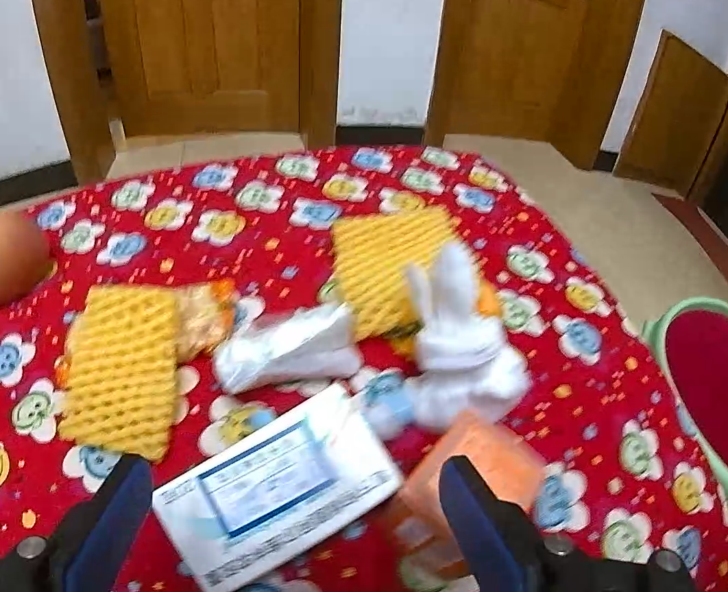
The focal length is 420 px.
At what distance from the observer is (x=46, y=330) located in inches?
8.20

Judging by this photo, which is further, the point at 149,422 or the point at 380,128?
the point at 380,128

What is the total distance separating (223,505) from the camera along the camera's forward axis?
13.5 centimetres

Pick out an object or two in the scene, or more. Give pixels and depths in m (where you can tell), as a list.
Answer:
- white flat box (277, 496): 0.140 m
- wooden doors (202, 9): 1.223 m
- orange carton (482, 462)

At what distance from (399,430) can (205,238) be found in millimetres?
187

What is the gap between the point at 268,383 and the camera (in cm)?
19.4

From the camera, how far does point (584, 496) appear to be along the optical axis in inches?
7.10

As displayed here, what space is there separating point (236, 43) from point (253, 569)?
1665mm

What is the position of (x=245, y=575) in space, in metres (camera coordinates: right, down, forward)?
(-0.040, 0.102, 0.125)

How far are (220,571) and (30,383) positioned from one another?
0.16 m

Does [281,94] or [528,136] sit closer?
[281,94]

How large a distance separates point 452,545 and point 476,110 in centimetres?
198.3

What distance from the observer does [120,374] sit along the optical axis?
0.17 m

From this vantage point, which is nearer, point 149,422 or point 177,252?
point 149,422

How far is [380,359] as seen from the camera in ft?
0.74

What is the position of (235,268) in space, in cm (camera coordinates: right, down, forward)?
(-8.2, -1.9, 26.4)

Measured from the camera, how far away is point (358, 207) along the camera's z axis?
0.33 metres

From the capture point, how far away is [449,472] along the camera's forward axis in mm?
104
